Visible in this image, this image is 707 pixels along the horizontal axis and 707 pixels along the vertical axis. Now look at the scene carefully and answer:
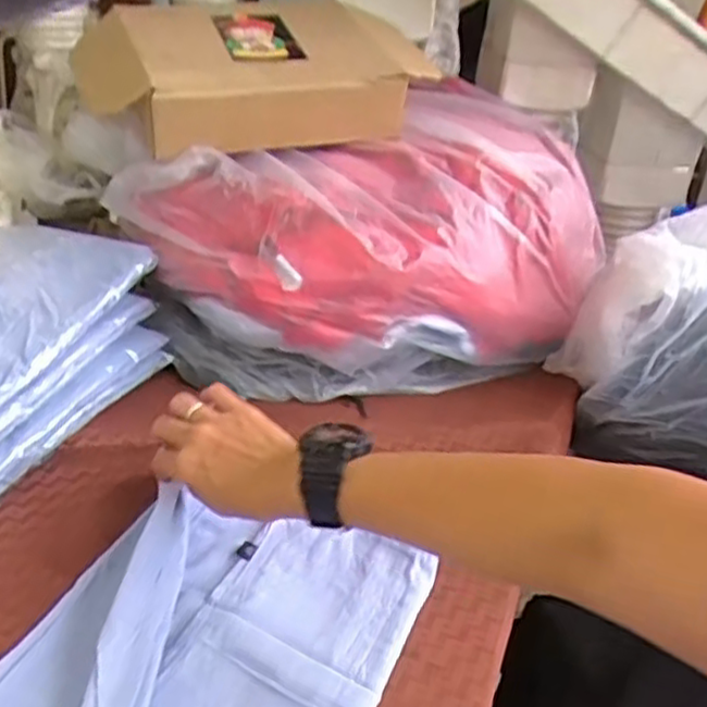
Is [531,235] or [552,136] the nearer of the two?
[531,235]

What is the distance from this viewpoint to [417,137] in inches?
31.79

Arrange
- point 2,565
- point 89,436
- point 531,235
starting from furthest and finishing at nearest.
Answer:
1. point 531,235
2. point 89,436
3. point 2,565

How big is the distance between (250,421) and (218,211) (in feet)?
0.833

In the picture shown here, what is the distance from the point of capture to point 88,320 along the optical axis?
0.690 m

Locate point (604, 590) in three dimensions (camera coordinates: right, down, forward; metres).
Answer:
(0.123, 0.116, 0.371)

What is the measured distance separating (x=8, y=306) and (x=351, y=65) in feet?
1.425

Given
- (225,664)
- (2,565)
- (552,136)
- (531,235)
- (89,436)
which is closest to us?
(225,664)

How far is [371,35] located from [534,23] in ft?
0.760

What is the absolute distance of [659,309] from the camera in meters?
0.727

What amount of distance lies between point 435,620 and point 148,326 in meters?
0.409

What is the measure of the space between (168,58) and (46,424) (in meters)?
0.376

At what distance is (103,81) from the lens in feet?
2.405

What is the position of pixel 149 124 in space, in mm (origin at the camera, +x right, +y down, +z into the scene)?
(-196, -220, 724)

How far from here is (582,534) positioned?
0.374m

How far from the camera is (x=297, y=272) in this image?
0.697 metres

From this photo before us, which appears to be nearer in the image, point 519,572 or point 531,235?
point 519,572

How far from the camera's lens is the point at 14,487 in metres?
0.666

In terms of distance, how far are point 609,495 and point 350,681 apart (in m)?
0.249

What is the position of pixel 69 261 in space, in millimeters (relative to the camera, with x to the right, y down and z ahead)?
(-284, -92, 755)

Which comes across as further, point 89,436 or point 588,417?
point 588,417

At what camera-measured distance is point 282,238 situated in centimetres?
70.2

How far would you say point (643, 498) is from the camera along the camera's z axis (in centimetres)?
35.9
